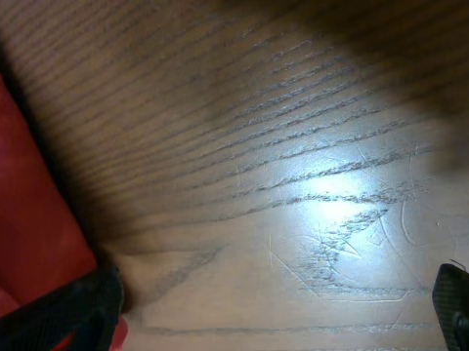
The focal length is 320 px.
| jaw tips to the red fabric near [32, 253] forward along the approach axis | 4.8 centimeters |
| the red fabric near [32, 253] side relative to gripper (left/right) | left |
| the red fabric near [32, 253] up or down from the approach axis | down |
